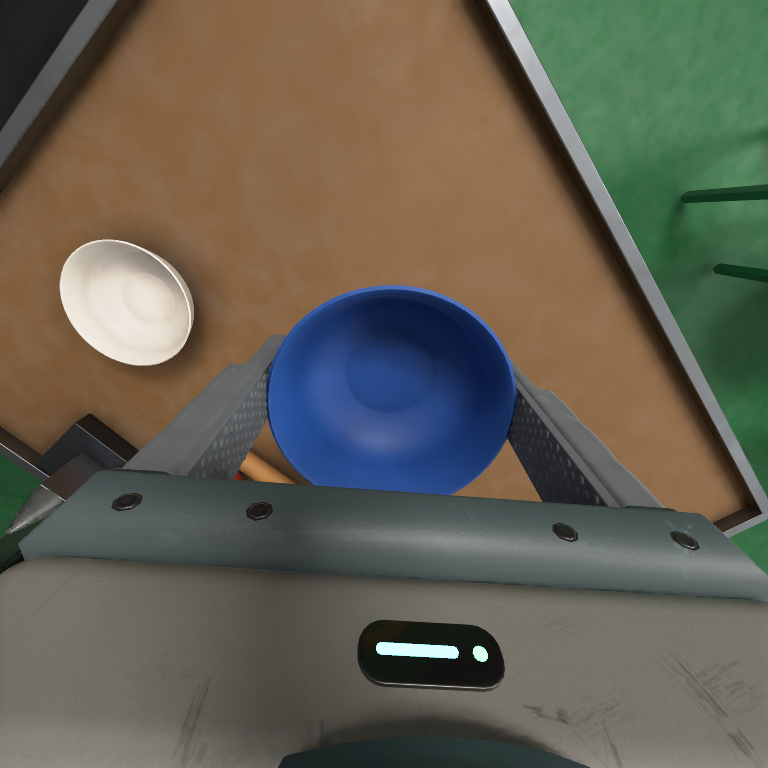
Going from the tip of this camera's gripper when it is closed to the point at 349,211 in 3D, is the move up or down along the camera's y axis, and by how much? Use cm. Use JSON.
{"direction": "up", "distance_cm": 18.4}

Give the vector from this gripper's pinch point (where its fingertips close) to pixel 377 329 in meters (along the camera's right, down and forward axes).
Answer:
(-0.006, -0.017, -0.016)

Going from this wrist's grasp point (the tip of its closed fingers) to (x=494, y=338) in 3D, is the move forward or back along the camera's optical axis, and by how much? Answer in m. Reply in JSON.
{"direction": "back", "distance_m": 0.059}

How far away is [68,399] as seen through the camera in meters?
0.519

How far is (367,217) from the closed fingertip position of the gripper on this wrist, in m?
0.283

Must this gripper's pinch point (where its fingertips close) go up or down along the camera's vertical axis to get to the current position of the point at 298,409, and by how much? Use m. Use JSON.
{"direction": "down", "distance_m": 0.023}

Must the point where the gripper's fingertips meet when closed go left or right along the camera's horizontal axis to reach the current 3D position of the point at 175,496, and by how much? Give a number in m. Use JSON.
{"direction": "left", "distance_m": 0.043}

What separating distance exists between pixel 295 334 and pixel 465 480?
103mm

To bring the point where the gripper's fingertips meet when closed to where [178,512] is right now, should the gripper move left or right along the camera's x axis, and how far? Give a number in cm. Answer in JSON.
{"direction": "left", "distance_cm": 4.0}

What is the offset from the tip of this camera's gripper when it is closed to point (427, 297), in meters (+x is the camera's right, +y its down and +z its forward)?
(0.014, -0.023, -0.064)

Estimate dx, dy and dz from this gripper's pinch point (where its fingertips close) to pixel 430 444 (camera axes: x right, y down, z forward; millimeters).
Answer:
(22, 44, -3)

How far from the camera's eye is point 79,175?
409 mm

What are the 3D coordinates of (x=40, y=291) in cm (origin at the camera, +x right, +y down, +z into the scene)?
(-42.0, -11.3, 46.0)

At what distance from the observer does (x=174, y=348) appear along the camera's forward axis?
1.478 ft

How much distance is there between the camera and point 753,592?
6.5 centimetres

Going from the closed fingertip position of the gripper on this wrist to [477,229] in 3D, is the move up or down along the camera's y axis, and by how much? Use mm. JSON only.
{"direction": "up", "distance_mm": 167}

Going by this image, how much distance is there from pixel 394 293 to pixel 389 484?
9.8 cm

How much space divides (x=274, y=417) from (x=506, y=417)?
0.102 meters

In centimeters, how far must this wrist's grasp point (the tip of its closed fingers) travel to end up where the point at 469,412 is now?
5.0

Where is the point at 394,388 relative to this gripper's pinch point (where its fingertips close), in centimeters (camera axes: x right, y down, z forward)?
(0.3, 1.3, -0.2)
